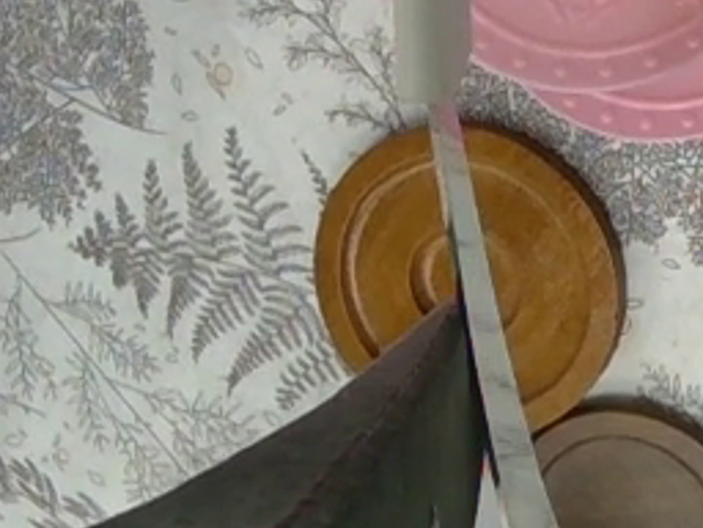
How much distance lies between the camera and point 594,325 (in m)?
0.38

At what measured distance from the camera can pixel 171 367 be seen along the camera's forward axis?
0.48 m

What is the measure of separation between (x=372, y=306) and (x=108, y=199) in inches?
4.53

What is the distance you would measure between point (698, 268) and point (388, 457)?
293mm

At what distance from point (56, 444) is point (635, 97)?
0.29 metres

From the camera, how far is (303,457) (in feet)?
0.33

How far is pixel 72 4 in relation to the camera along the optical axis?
1.501 ft

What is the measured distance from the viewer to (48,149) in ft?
1.58

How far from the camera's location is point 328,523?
0.275ft

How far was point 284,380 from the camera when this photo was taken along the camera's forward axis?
46.1 cm

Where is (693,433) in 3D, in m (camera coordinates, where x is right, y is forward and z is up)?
(0.112, 0.383, -0.057)

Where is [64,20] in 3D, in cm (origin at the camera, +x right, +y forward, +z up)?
(-9.9, 46.1, 8.8)

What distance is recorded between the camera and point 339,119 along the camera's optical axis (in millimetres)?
419

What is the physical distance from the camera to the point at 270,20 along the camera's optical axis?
1.380 feet

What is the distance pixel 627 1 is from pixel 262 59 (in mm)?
200

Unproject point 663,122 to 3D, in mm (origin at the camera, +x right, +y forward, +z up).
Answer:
(92, 345, 42)

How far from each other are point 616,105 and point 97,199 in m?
0.21
